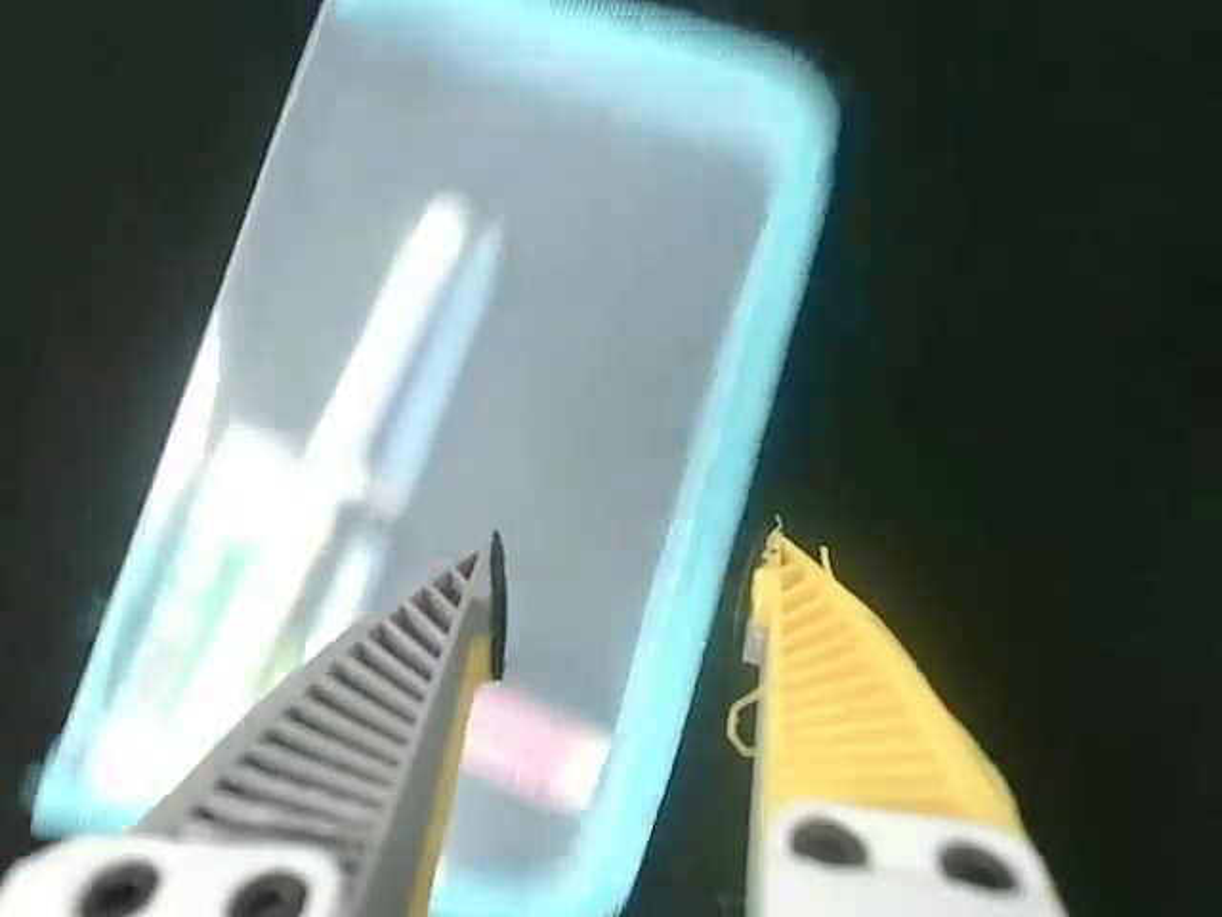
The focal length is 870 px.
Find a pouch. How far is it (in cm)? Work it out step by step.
Pixel: (762, 365)
Opposite edges: (190, 375), (735, 525)
Size in the image = √((735 − 190)² + (525 − 375)²) = 565 px
Actual size ≈ 14.8 cm
Depth = focal length × actual size ÷ size in the image = 870 × 14.8 ÷ 565 = 22.8 cm
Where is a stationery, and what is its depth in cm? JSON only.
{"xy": [392, 365], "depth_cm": 22.9}
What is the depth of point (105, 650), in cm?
21.6
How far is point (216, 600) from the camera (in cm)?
21.7
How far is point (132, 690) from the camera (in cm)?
21.4
